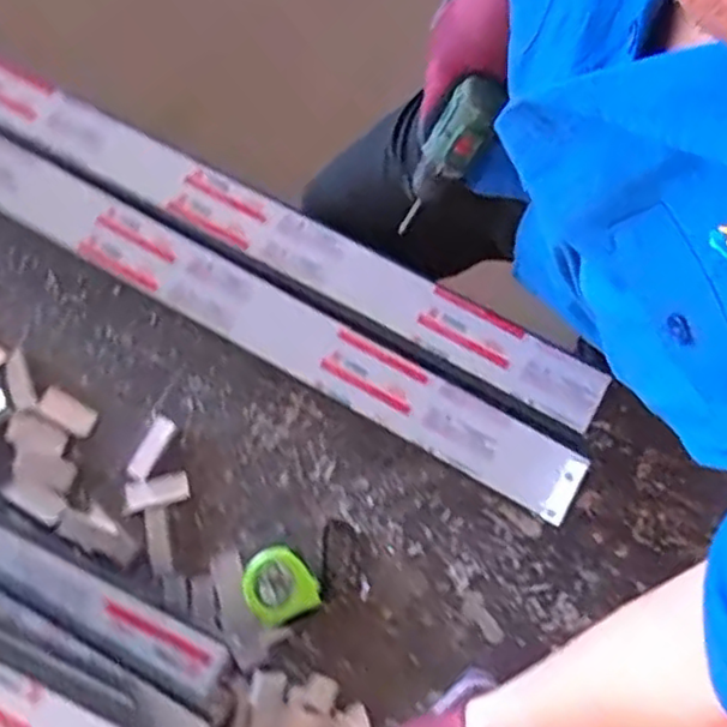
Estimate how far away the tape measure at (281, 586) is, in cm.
78.0
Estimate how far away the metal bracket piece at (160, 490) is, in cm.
82.9
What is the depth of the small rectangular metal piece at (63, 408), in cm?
87.3
